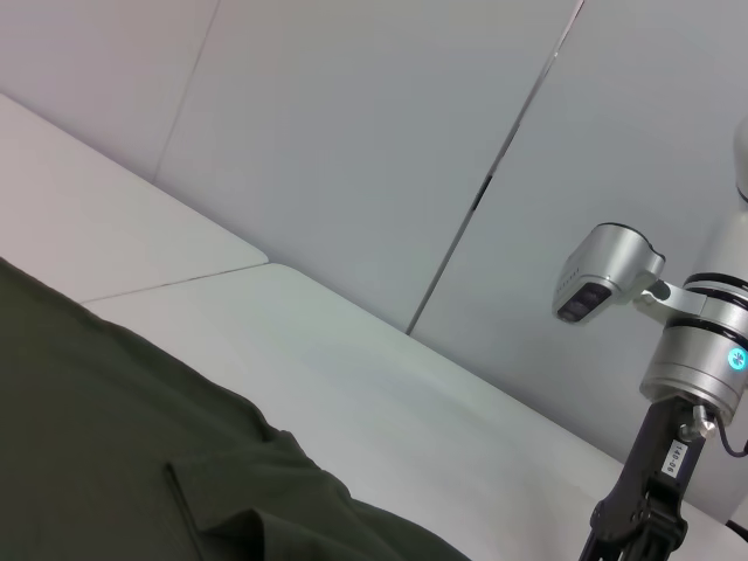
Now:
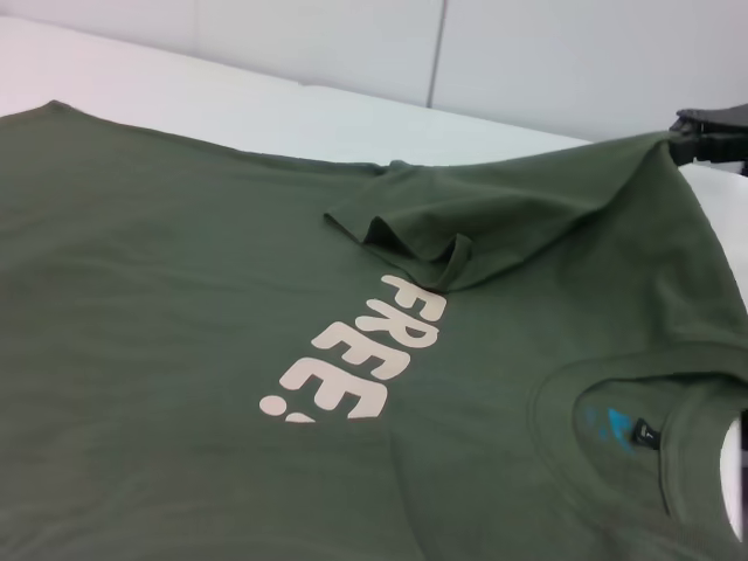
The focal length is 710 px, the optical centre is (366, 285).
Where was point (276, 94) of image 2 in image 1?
[242, 269]
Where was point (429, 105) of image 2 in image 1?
[409, 333]
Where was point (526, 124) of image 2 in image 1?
[513, 392]
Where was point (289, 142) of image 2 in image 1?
[252, 363]
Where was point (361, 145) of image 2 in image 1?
[339, 390]
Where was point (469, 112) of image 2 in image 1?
[453, 356]
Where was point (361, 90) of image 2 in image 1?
[338, 288]
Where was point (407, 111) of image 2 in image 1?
[387, 336]
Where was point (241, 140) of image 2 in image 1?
[193, 348]
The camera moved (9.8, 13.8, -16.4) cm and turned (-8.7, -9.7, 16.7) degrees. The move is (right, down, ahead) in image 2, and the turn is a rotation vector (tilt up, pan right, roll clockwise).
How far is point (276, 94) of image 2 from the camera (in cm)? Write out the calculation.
Same point in image 1: (242, 269)
Lens distortion: small
Without the rotation = (242, 269) rotated by (8.7, 9.7, -16.7) degrees = (346, 181)
Parallax in y = 181 − 94 = 87 px
Pixels from centre = 181 − 285 = -104 px
Depth = (focal length × move down − pixels from centre × move ahead) ÷ parallax = (710 × 13.8 − (-104) × (-16.4)) ÷ 87 = (9798 − 1705.6) ÷ 87 = 8092.4 ÷ 87 = 93.0 cm
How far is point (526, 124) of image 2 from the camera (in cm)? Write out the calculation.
Same point in image 1: (513, 392)
Lens distortion: small
Without the rotation = (513, 392) rotated by (8.7, 9.7, -16.7) degrees = (652, 221)
Parallax in x = 652 − 526 = 126 px
Pixels from centre = 652 − 366 = 286 px
Depth = (focal length × move right − pixels from centre × move ahead) ÷ parallax = (710 × 9.8 − 286 × (-16.4)) ÷ 126 = (6958 − (-4690.4)) ÷ 126 = 11648.4 ÷ 126 = 92.4 cm
